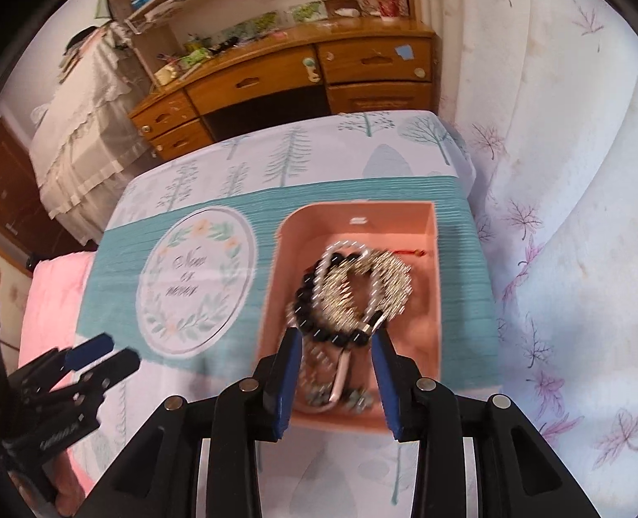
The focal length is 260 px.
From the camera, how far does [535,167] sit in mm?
253

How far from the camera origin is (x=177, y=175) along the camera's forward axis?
1.370 feet

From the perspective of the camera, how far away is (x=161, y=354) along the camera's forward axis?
24.6cm

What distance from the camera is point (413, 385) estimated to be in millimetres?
72

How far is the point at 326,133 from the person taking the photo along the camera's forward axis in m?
0.356

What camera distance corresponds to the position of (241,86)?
0.703 metres

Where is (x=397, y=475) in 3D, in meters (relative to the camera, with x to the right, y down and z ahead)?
(0.060, 0.173, 0.142)

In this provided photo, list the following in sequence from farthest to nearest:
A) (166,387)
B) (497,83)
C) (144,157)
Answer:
(144,157) → (497,83) → (166,387)

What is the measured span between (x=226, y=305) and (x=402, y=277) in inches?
7.04

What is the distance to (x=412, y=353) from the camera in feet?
0.617

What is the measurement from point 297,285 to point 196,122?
0.963 meters

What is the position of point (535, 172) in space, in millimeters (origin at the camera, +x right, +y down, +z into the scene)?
(314, -136, 259)

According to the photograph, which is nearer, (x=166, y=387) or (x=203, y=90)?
(x=166, y=387)

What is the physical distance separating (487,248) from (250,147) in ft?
1.626

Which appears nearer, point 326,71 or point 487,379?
point 487,379

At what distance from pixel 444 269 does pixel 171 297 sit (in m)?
0.309

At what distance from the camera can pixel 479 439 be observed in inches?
2.06
